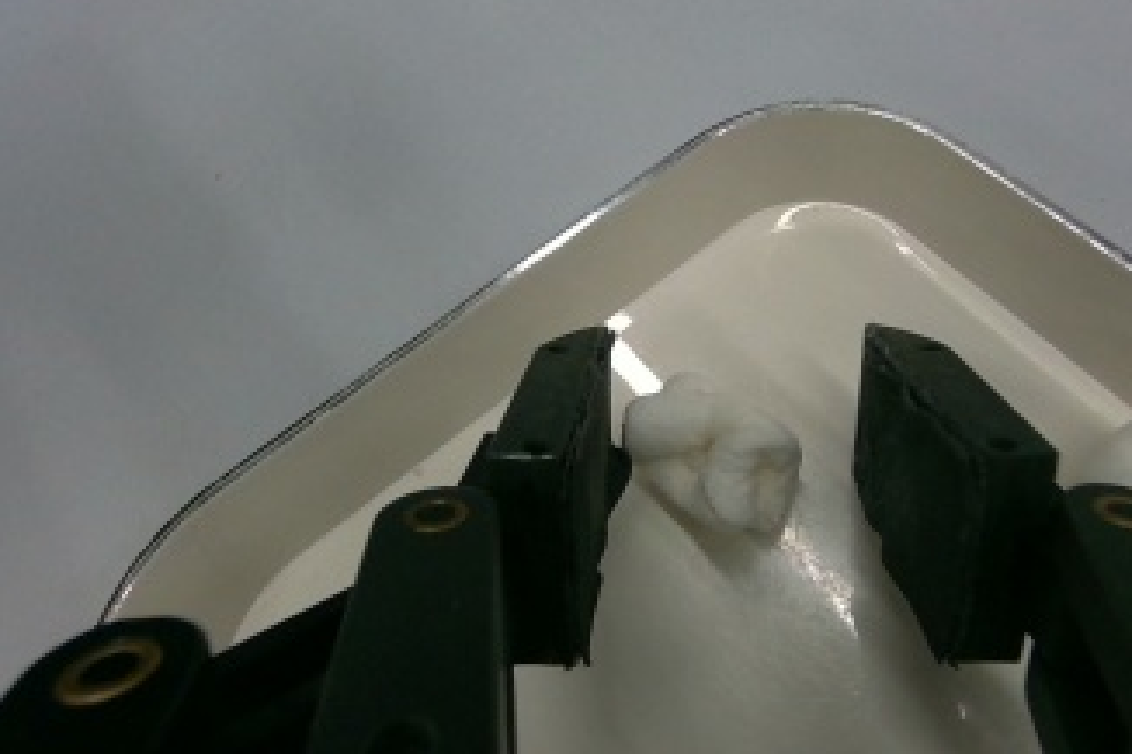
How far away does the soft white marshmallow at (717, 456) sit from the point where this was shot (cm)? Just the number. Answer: 10.0
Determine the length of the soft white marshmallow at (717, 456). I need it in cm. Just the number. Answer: 2.6
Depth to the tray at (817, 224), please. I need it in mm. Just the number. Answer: 136
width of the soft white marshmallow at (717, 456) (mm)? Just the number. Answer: 16
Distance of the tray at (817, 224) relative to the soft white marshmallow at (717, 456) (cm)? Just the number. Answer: 5.5
